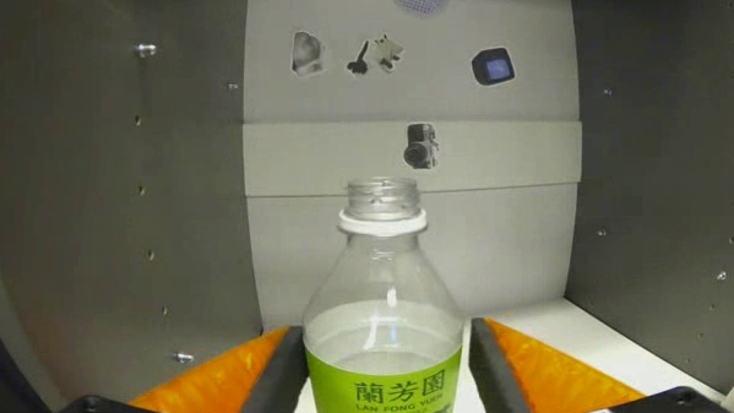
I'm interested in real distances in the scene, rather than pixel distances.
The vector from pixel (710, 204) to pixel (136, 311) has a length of 34.5 cm.
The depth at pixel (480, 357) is 12.6 cm.
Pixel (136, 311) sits 14.2 cm from the camera.
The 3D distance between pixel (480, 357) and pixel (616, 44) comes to 32.2 cm.
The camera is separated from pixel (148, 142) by 15.9 cm.
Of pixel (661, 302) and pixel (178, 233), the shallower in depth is pixel (178, 233).
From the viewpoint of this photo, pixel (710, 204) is 19.9 cm away.
